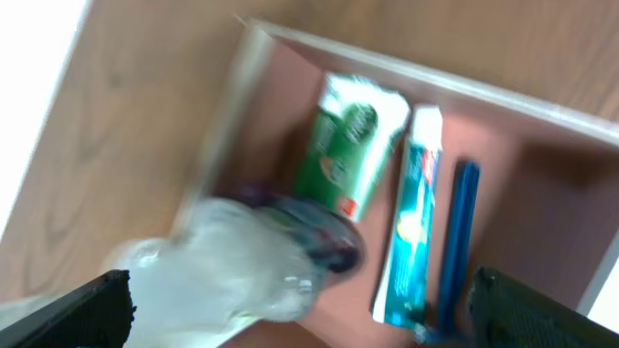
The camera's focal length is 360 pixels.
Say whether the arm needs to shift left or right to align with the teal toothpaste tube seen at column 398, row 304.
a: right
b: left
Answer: a
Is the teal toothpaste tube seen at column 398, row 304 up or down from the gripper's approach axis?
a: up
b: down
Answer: b
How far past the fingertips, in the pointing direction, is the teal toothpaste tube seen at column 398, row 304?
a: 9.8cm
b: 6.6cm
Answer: a
